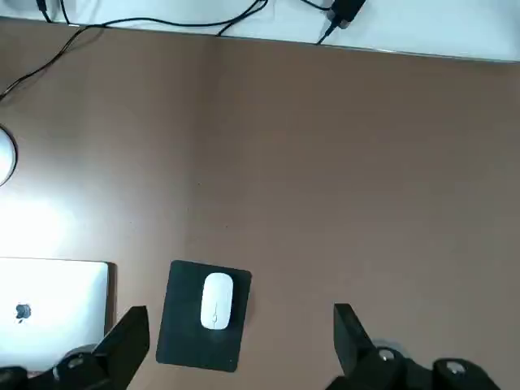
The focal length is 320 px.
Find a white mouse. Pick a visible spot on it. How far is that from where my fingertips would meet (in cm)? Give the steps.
Where the fingertips would meet: at (243, 306), depth ≈ 15.6 cm
White mouse: at (217, 292), depth ≈ 61.6 cm
Forward = object depth − fingertip depth = 61.6 − 15.6 = 46.0 cm
Right of the fingertips ≈ -7.7 cm
Down from the fingertips ≈ 13.5 cm
Total distance = √(forward² + right² + down²) = √(46.0² + (-7.7)² + 13.5²) = 48.6 cm
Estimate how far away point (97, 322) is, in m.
0.612
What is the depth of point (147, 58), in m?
0.631
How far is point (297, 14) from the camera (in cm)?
64.8
